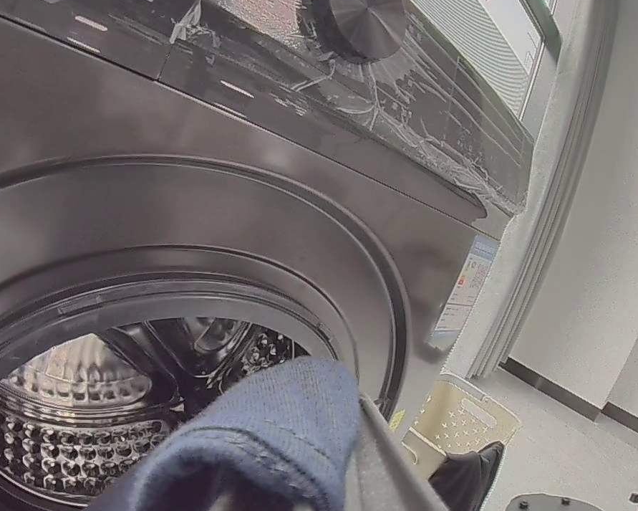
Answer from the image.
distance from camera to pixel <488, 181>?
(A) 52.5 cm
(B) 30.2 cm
(B)
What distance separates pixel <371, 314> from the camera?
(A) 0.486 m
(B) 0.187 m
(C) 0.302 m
(C)
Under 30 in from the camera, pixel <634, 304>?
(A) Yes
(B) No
(B)
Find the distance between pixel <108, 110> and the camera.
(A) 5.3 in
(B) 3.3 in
(A)
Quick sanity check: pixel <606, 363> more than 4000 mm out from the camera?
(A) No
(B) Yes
(A)
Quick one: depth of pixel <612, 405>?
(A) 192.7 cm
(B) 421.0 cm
(A)
